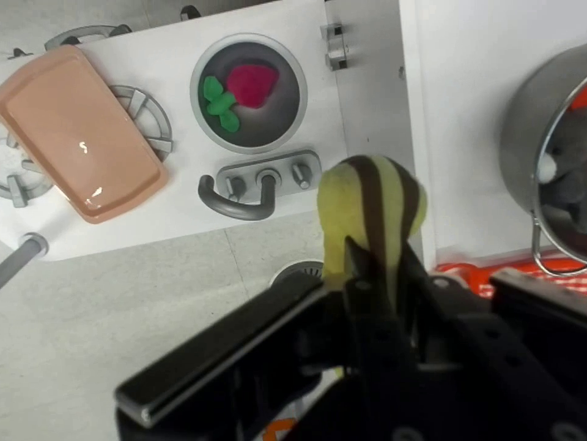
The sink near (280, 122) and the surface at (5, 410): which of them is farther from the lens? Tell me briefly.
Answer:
Probably the surface at (5, 410).
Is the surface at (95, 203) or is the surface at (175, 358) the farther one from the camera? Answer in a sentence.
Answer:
That's the surface at (95, 203).
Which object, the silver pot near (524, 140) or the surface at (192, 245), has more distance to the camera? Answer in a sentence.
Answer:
It would be the surface at (192, 245).
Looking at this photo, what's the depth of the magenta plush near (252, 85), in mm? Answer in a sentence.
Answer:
Its depth is about 646 mm.
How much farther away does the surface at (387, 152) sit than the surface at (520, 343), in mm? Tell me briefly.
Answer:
About 254 mm.
